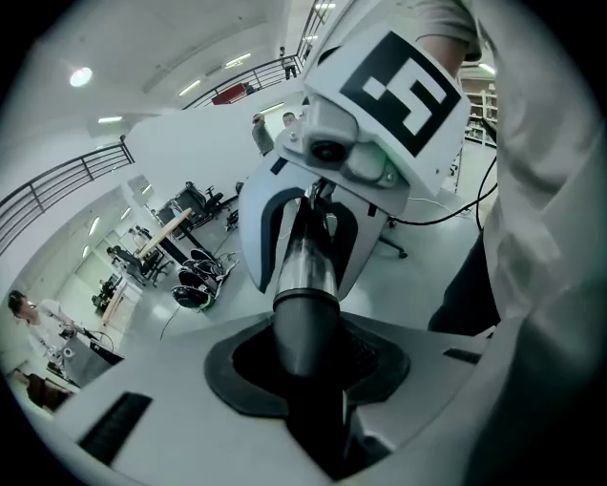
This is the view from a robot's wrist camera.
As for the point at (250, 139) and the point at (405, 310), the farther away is the point at (250, 139).
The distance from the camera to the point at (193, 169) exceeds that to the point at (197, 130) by 0.52 m.
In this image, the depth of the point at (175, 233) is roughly 3.55 m.
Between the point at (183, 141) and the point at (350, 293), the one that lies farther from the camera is the point at (183, 141).
